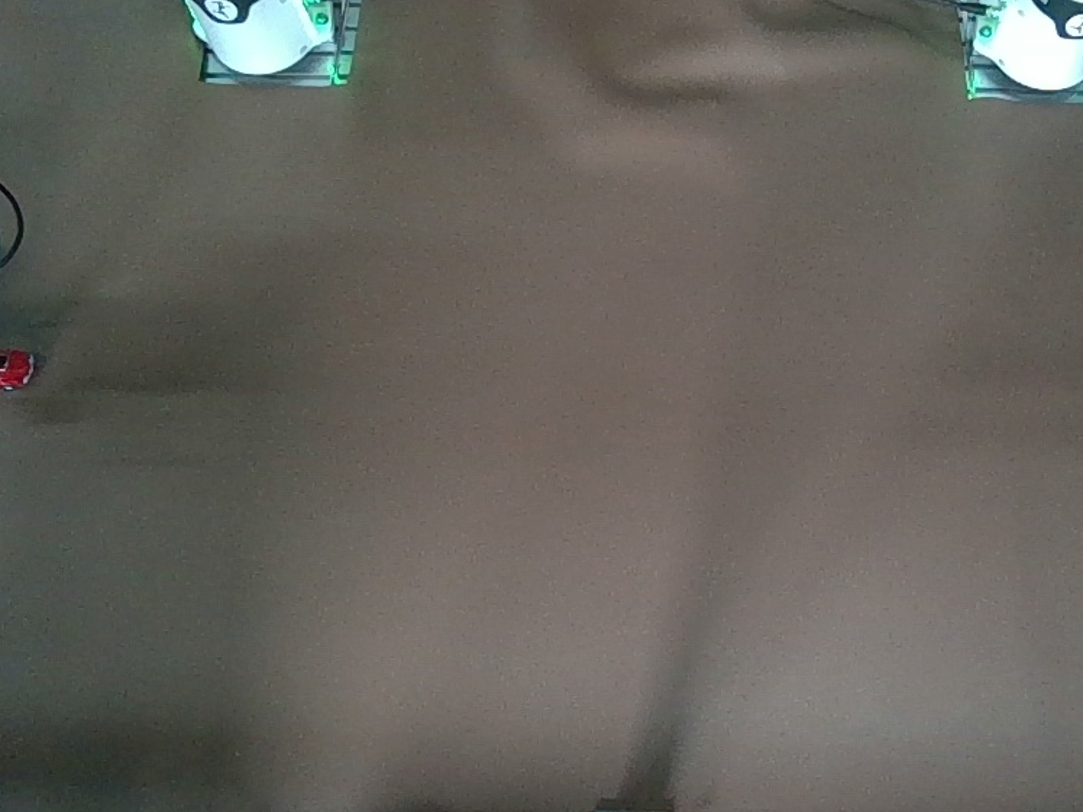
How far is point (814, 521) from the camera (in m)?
1.065
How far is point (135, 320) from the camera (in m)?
1.144
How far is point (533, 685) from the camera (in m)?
1.007
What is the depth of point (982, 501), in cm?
106.9
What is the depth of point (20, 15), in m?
1.291
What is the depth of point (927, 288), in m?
1.155
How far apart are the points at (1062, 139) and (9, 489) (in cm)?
134.6
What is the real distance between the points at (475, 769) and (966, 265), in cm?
81.6
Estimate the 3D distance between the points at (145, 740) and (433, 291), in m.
0.584
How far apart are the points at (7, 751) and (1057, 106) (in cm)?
144.3
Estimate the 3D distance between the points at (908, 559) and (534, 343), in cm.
49.9
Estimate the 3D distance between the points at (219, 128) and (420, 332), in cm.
40.6
